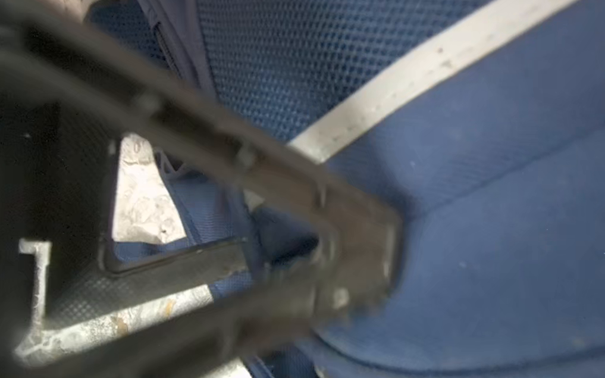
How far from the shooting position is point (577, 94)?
0.06 m

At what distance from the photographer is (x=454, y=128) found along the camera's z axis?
7.0cm

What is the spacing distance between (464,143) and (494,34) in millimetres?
18

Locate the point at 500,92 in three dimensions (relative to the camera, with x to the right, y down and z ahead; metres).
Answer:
(0.033, -0.015, 0.065)

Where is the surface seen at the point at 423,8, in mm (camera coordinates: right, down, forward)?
(23, -32, 73)

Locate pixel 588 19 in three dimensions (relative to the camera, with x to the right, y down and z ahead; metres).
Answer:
(0.044, -0.024, 0.059)

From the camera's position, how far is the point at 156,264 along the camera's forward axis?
0.11 m

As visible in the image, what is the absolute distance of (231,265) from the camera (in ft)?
0.37

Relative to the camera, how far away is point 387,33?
0.08 metres

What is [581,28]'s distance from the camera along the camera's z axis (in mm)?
60

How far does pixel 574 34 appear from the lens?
0.06m

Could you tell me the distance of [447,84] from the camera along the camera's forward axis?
0.230 ft

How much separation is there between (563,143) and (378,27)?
3.9cm

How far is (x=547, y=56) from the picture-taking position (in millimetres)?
61
